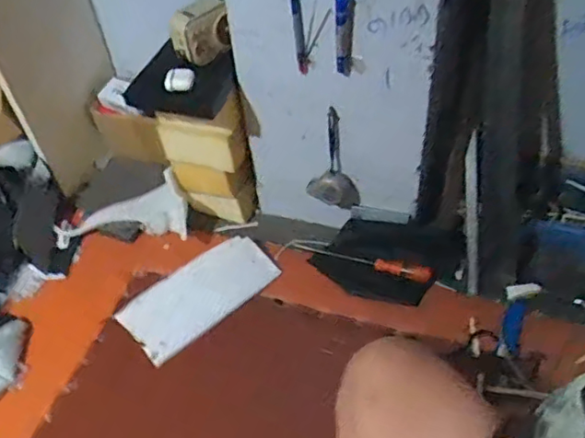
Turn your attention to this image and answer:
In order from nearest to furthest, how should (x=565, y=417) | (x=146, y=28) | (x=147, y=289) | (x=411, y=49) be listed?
(x=565, y=417) → (x=411, y=49) → (x=147, y=289) → (x=146, y=28)

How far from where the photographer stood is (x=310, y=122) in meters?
1.04

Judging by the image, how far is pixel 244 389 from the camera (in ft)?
3.31

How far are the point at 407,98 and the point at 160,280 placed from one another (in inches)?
22.88

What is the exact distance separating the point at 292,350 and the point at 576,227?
64.2 centimetres

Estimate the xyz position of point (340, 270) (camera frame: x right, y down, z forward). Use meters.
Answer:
(0.092, 0.100, 1.132)

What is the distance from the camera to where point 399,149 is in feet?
3.60

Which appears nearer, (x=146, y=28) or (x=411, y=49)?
(x=411, y=49)

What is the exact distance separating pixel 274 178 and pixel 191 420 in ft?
1.57

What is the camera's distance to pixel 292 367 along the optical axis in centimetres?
103.0

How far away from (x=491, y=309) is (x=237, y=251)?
0.49 meters

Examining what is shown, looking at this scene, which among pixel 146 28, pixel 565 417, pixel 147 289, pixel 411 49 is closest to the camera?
pixel 565 417

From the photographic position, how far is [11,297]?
1116 mm

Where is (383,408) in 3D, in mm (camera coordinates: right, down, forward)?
(106, 220, 690)

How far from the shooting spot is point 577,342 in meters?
1.03

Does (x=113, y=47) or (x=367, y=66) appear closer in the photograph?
(x=367, y=66)

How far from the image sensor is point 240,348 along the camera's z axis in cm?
106.7

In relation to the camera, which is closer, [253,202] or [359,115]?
[359,115]

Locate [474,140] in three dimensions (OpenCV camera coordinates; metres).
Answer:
(0.360, -0.155, 1.172)

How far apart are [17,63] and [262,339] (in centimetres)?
75.7

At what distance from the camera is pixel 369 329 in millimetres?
1068

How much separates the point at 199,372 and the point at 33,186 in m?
0.55

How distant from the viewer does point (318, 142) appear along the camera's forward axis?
1078mm
